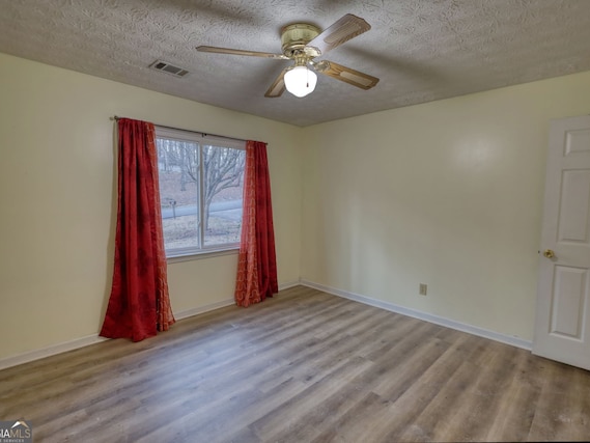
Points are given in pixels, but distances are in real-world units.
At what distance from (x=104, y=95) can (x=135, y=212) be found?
1.11 meters

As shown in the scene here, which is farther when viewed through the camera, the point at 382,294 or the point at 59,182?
the point at 382,294

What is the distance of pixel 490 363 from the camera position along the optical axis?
2.43 meters

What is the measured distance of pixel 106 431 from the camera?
5.57 ft

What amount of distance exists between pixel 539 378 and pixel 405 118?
9.05 ft

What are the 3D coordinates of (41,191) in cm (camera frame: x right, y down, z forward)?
(-213, -25, 246)

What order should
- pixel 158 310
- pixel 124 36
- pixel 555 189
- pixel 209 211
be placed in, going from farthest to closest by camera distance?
1. pixel 209 211
2. pixel 158 310
3. pixel 555 189
4. pixel 124 36

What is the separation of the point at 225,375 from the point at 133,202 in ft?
5.86

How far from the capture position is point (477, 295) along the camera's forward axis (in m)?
2.97

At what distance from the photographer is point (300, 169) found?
4.58 meters

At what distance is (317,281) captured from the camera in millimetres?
4442

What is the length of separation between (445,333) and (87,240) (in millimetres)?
3652

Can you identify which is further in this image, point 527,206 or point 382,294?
point 382,294

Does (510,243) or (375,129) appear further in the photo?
(375,129)

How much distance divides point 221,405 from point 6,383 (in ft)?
5.37

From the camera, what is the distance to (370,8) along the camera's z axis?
1662 millimetres

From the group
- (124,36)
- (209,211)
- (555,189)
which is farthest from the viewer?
(209,211)

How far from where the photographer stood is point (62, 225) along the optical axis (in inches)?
101

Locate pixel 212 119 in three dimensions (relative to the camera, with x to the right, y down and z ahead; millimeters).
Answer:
(-993, -1218, 3473)

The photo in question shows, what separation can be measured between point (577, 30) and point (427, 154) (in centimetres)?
154

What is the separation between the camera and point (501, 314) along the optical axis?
9.28 feet

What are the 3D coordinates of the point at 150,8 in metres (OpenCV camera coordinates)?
(-0.84, -1.24, 1.69)

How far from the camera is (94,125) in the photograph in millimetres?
2680
